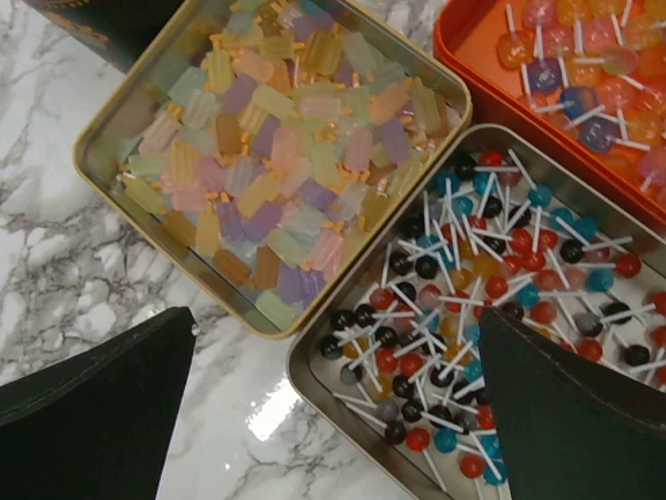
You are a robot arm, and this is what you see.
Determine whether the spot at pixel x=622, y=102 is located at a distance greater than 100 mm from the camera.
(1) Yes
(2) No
(1)
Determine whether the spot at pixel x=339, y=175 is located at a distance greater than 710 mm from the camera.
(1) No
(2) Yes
(1)
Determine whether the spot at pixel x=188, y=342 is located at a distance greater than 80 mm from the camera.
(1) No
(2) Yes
(2)
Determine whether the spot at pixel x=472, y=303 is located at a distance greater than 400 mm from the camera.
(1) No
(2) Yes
(1)
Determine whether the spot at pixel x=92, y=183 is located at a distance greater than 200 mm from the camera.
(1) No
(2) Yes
(2)
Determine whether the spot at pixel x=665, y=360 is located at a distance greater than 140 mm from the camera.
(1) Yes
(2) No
(1)
